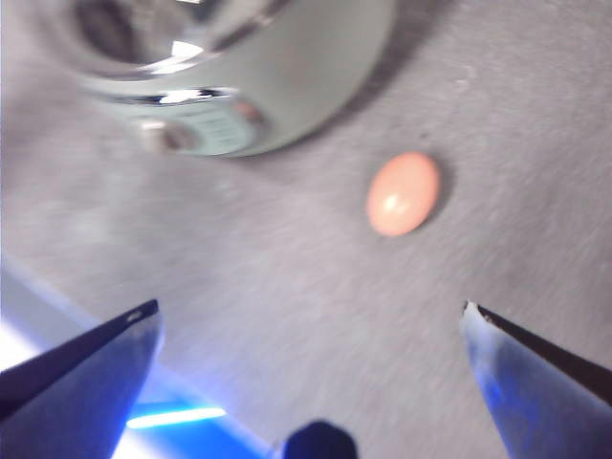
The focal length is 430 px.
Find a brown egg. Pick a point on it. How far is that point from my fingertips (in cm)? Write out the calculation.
Where the fingertips would meet: at (313, 311), depth ≈ 13.4 cm
Brown egg: at (404, 188), depth ≈ 28.5 cm
Ahead = object depth - fingertip depth = 28.5 - 13.4 = 15.1 cm
Right of the fingertips ≈ 6.1 cm
Down from the fingertips ≈ -5.2 cm
Straight-line distance = sqrt(ahead^2 + right^2 + down^2) = sqrt(15.1^2 + 6.1^2 + (-5.2)^2) = 17.1 cm
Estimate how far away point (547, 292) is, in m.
0.28
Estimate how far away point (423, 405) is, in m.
0.09
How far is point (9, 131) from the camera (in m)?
0.47
